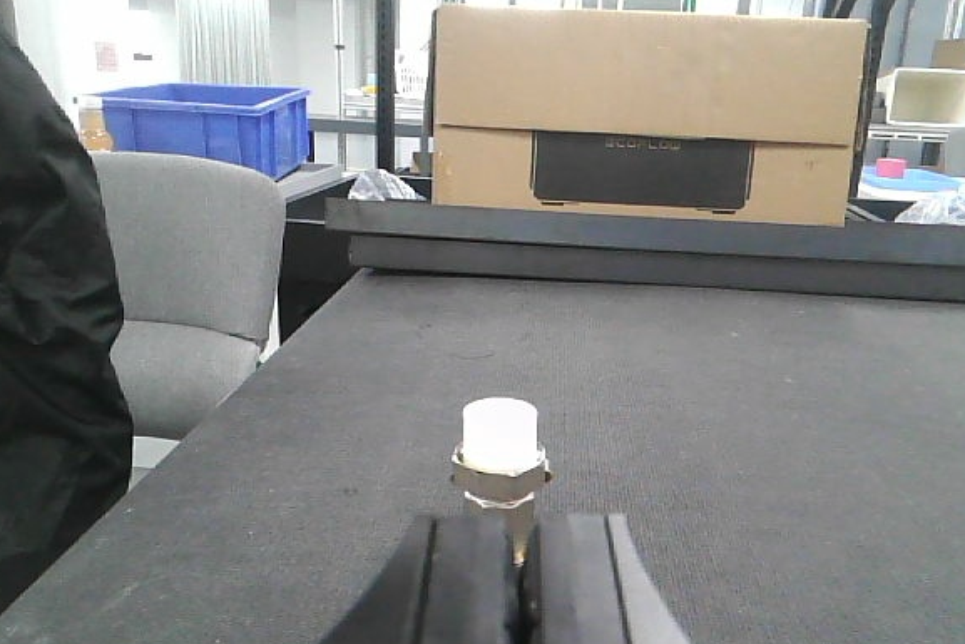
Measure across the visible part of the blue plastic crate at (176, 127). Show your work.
Real span ~ 37.2 cm
Opposite edges: (104, 124), (308, 134)
Span in the image = sqrt((308 - 104)**2 + (134 - 124)**2) = 204 px
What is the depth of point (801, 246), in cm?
88.1
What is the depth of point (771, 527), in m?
0.459
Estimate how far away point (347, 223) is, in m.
0.936
